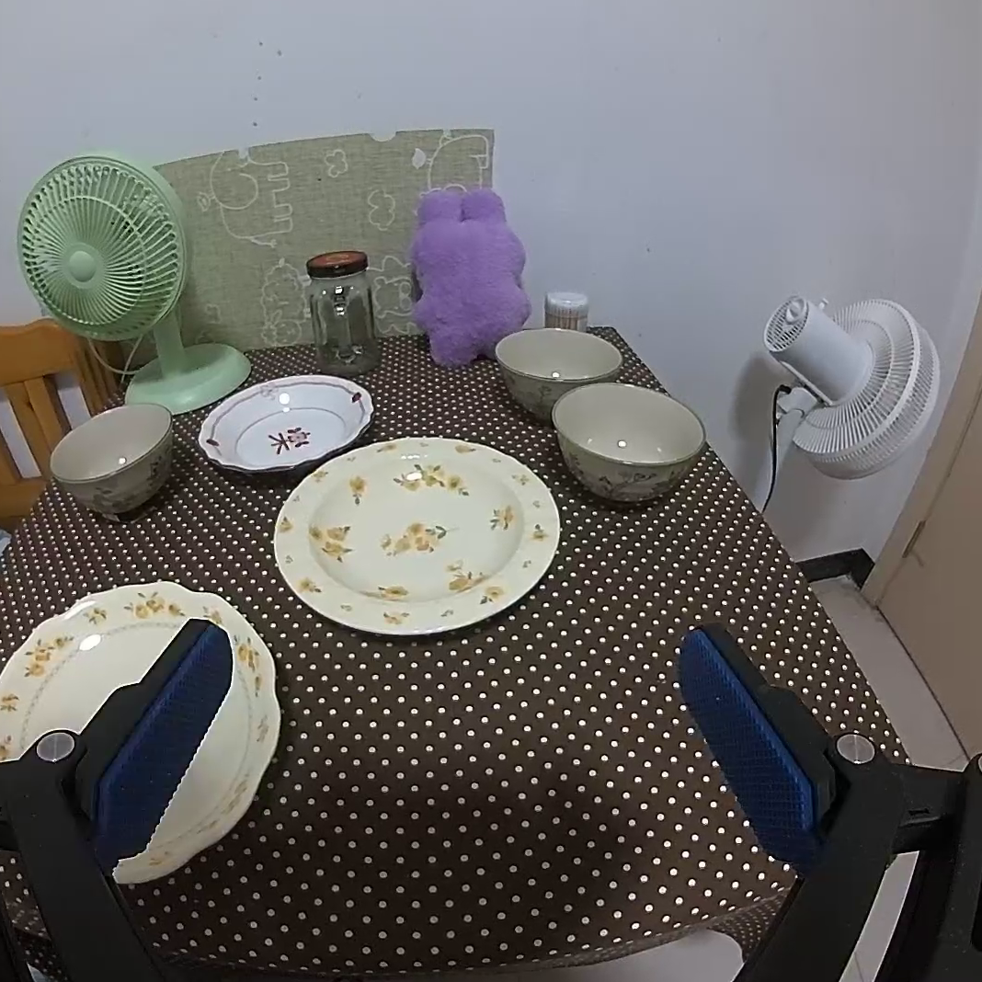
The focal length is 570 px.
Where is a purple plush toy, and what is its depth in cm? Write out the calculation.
Pixel: (465, 250)
Edge pixels: (418, 279), (521, 275)
Span in pixels = √((521 − 418)² + (279 − 275)²) = 103 px
Physical span ≈ 12.5 cm
Depth = focal length × physical span ÷ span in pixels = 570 × 12.5 ÷ 103 = 69.2 cm
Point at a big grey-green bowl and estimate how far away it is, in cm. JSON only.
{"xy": [128, 445], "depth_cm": 48.3}
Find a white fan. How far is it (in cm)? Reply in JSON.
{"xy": [863, 362], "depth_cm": 64.3}
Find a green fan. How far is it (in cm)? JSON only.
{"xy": [102, 245], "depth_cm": 45.2}
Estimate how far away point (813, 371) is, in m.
0.665
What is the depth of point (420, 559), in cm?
41.4
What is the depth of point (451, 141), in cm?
63.4
